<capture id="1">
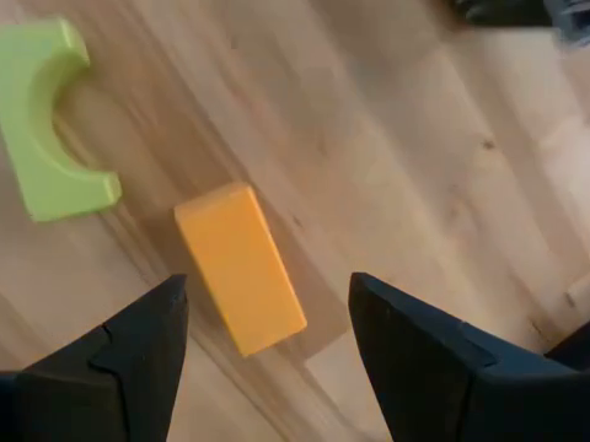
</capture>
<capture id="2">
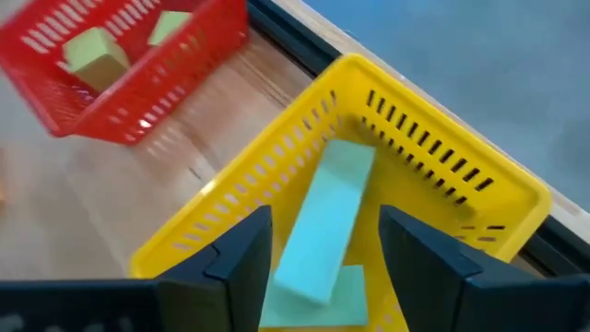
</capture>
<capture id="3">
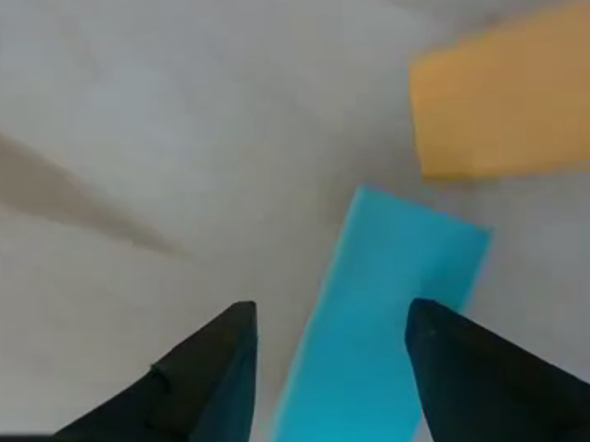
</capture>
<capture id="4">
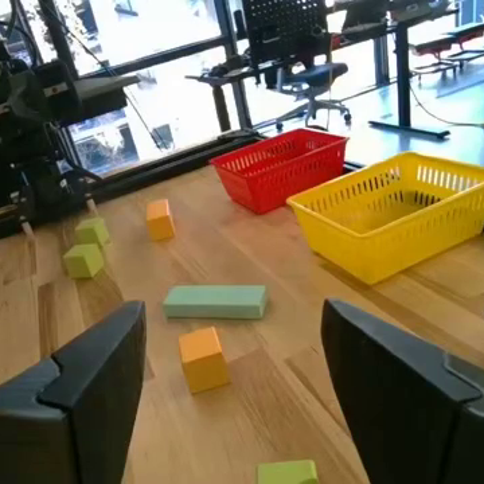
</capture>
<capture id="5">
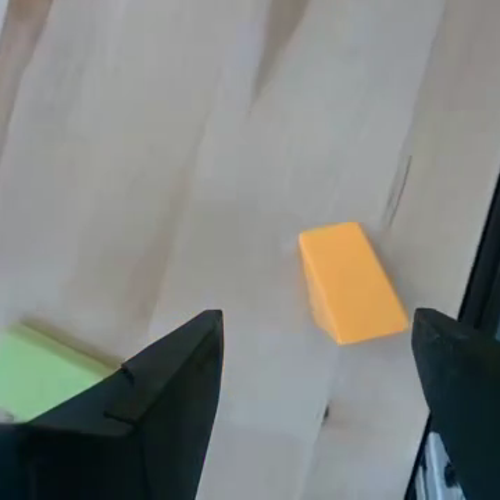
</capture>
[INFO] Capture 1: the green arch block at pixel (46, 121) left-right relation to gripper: left
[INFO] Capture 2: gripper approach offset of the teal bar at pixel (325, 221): 4cm
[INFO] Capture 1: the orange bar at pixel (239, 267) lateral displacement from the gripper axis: 1cm to the left
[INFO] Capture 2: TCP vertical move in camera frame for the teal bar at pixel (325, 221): down
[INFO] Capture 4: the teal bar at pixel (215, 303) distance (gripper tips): 26cm
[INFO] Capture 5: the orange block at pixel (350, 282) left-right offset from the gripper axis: 2cm to the right
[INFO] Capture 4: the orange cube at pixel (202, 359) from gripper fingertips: 19cm
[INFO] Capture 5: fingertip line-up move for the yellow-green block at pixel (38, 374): 11cm to the left, 6cm down
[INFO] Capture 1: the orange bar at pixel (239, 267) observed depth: 14cm
